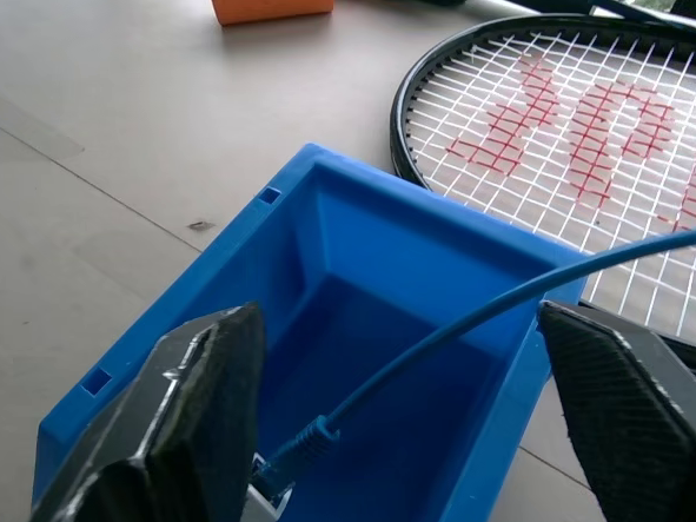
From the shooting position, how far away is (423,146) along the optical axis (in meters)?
0.288

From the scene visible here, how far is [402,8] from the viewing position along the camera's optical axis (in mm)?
392

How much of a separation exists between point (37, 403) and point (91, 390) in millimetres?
103

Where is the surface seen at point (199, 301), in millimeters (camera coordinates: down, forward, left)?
(13, 150, 48)

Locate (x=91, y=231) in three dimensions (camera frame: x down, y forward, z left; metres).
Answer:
(-0.017, 0.261, 0.145)

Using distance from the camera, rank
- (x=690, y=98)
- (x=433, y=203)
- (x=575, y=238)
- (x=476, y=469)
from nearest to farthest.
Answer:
(x=476, y=469) → (x=433, y=203) → (x=575, y=238) → (x=690, y=98)

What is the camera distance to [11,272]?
0.246m

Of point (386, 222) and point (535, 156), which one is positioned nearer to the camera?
point (386, 222)

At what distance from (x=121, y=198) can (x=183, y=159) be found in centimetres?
4.4

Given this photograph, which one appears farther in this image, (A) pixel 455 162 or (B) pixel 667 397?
(A) pixel 455 162

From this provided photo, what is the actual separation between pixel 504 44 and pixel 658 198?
0.159 meters

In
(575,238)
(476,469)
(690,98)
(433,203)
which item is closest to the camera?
(476,469)

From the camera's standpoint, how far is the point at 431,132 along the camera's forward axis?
0.294 m

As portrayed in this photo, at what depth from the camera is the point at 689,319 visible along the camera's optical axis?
21.5 centimetres

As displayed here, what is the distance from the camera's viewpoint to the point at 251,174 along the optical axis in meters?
0.282

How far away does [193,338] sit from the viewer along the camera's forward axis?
0.075 metres

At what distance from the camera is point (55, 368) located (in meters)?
0.216

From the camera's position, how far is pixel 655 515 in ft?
0.208

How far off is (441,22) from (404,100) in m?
0.130

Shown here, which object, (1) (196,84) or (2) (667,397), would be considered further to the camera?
(1) (196,84)

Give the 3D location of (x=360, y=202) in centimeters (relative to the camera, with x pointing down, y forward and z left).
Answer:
(-2.3, 18.2, -0.5)

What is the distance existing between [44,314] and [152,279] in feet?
0.182

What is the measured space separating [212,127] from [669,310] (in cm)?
28.2
